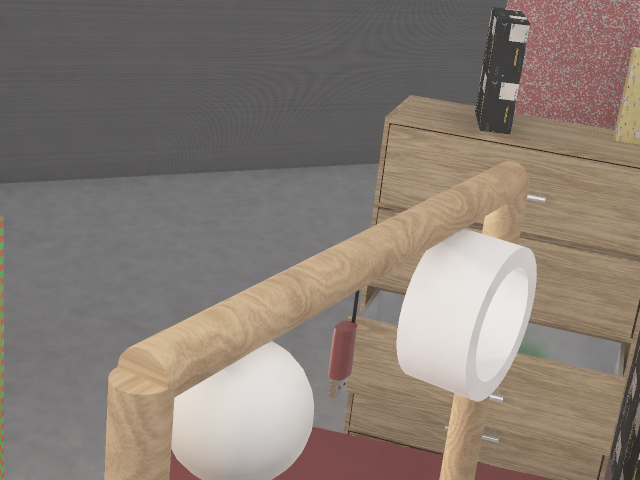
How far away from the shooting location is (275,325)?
0.482 m

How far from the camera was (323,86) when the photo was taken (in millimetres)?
4336

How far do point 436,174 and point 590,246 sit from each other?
30.9cm

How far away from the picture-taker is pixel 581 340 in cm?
203.5

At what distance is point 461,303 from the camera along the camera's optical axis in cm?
62.5

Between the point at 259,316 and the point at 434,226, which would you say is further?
the point at 434,226

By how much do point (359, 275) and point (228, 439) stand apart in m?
0.124

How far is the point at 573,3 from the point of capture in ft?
8.193

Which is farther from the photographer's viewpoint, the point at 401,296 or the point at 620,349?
the point at 401,296

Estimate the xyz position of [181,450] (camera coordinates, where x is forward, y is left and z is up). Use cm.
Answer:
(47.6, 6.3, -9.6)

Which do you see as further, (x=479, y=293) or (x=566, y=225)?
(x=566, y=225)

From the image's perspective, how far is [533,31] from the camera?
2540 mm

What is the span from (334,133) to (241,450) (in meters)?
4.020

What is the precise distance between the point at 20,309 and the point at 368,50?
2.045 meters

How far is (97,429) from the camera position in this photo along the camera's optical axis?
2.386m

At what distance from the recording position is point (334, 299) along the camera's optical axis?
52.9 cm

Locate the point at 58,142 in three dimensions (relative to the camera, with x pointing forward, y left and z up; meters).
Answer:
(3.893, 0.972, 0.362)

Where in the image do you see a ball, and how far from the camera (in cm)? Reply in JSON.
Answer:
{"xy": [245, 418], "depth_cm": 46.3}
